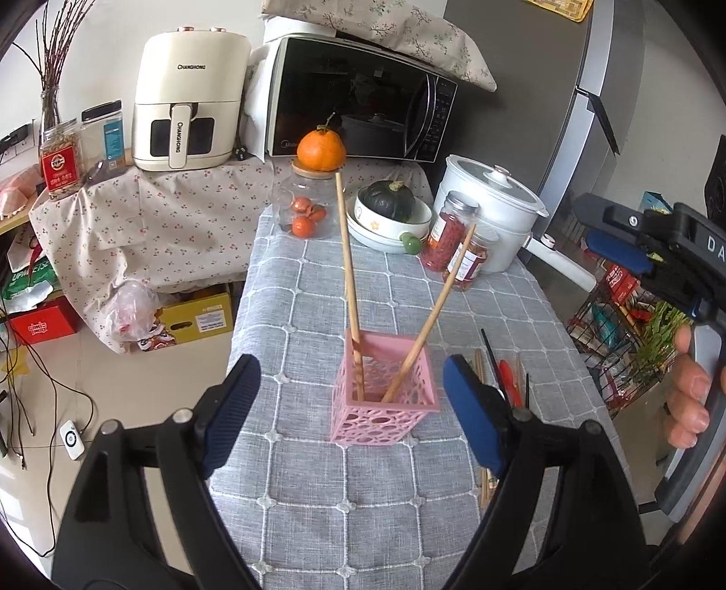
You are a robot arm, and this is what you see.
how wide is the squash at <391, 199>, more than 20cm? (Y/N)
N
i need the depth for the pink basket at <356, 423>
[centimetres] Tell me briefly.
Seen from the camera, the pink basket at <356, 423> lies at a depth of 21.2cm.
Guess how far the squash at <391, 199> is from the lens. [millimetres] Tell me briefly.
From the lens, the squash at <391, 199> is about 469mm away.
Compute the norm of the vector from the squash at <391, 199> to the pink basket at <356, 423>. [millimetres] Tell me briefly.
Measured point to point, the squash at <391, 199> and the pink basket at <356, 423> are 374mm apart.
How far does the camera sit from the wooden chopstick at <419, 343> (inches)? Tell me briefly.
The estimated depth of the wooden chopstick at <419, 343> from the camera is 9.3in.
